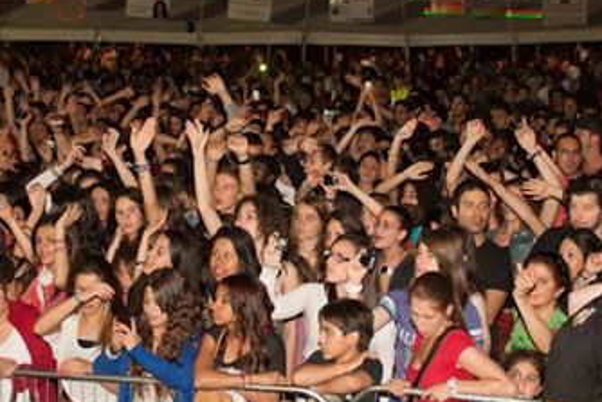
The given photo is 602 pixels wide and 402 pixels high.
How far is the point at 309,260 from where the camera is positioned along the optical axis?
6.64 metres

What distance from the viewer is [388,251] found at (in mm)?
6487

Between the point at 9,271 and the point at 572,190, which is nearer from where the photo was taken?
the point at 9,271

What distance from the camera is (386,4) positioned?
65.3ft

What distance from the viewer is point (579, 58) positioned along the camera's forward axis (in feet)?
74.0

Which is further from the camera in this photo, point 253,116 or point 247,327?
point 253,116

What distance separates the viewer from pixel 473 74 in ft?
66.5

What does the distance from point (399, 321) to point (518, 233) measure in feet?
7.35

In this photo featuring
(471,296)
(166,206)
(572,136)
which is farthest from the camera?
(572,136)

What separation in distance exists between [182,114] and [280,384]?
7.39 metres

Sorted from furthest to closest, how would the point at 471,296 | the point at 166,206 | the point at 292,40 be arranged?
the point at 292,40 → the point at 166,206 → the point at 471,296

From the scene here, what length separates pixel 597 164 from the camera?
356 inches

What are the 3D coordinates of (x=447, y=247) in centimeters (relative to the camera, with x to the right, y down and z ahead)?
(64, 20, 557)

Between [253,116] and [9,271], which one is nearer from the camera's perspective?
[9,271]

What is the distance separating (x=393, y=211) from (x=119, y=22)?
14.2m

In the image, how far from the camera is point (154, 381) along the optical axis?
493 cm

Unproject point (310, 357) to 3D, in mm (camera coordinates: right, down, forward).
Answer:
(41, 641, 5252)

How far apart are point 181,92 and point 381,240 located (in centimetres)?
963

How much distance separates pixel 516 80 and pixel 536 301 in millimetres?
13434

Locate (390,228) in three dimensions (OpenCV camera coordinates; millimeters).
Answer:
(453, 136, 6451)

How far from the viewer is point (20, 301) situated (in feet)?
19.3

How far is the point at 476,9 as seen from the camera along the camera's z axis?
20.0m

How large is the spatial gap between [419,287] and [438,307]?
0.36ft
